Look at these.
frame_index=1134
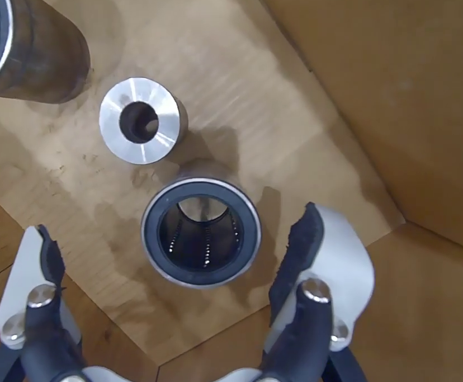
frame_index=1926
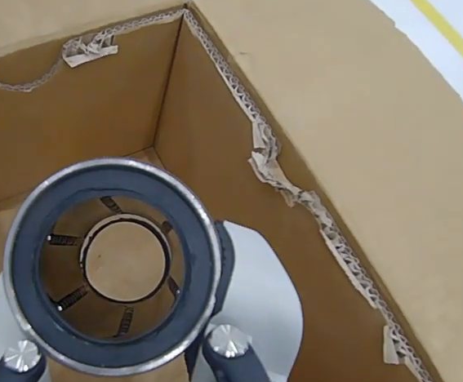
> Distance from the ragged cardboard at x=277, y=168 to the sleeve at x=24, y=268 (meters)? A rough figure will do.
0.19
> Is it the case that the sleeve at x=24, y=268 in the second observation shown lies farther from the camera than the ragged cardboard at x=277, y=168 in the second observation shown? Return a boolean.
false
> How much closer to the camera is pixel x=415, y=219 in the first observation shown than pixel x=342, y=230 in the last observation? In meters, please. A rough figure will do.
0.06
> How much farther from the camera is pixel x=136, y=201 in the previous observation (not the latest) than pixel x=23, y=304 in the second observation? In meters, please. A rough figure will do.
0.09
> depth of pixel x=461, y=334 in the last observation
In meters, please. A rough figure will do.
0.21
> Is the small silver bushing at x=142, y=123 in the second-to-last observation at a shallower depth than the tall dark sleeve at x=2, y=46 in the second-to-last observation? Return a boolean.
false
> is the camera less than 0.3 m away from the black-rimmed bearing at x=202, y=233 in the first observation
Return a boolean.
true
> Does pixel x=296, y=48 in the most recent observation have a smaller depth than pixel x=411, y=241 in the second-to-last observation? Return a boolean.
false
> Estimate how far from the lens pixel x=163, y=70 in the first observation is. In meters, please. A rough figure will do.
0.16
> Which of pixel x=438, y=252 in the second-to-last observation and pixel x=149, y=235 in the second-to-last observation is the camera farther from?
pixel x=438, y=252 in the second-to-last observation
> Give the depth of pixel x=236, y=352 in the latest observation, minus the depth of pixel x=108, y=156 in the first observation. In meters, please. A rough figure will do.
-0.08
